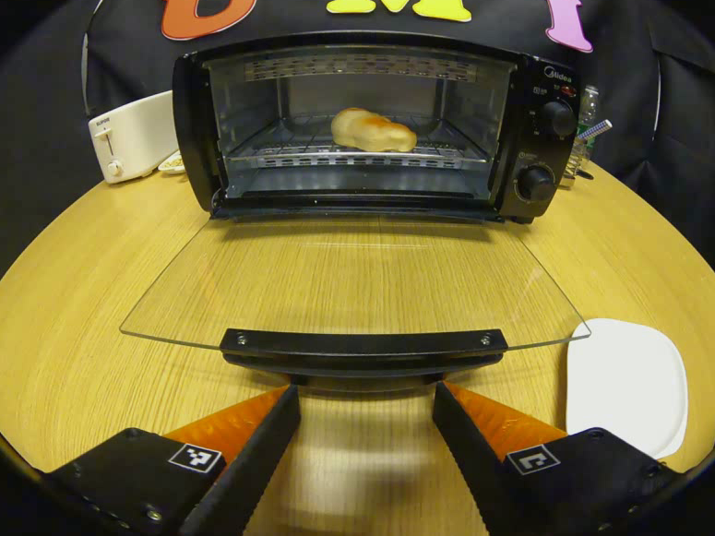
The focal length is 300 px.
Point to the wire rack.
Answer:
[357,157]

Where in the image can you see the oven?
(376, 125)

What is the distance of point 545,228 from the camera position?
25.7 centimetres

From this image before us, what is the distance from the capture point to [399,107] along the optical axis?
37.9 centimetres

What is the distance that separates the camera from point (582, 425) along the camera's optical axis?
0.339 ft

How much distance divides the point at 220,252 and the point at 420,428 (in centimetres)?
21.1

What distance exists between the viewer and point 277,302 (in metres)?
0.192

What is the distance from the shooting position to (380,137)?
0.677 feet

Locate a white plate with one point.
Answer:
(630, 386)

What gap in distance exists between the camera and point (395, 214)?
0.243m

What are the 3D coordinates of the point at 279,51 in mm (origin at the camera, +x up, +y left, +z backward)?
(176, 59, -151)

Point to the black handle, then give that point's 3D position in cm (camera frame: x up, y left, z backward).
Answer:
[363, 345], at (-3.9, -0.2, -12.5)

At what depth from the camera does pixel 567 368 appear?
13.4 centimetres

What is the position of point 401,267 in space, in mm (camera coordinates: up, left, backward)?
(1, -33, -217)

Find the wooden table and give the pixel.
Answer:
(63, 315)

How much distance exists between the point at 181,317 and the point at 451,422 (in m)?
0.183

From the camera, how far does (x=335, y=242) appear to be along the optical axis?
24.1 centimetres

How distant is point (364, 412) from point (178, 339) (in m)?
0.129

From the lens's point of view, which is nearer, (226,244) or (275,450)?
(275,450)

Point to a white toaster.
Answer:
[129,136]

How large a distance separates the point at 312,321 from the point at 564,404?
16.8 cm

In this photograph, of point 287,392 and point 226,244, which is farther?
point 226,244

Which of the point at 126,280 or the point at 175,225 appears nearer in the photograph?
the point at 126,280
